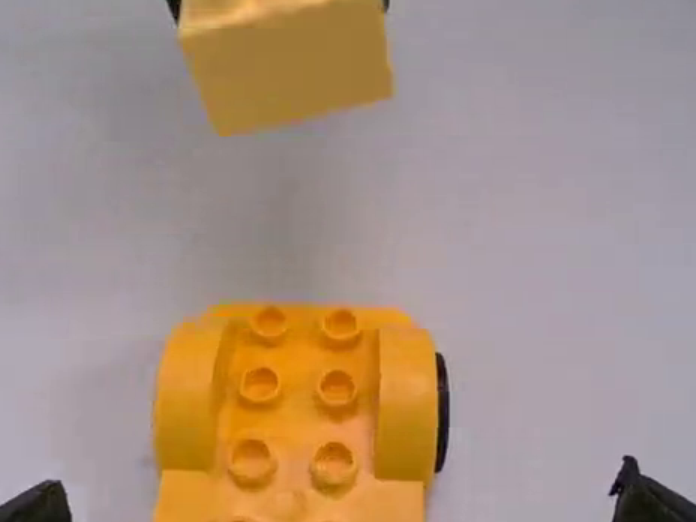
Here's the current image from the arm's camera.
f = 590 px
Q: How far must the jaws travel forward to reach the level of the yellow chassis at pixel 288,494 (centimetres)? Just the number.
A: 1.2
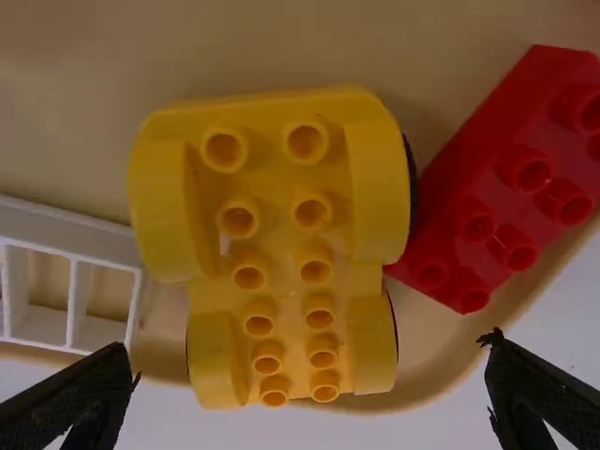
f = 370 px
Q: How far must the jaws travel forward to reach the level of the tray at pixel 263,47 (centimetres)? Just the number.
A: 2.4
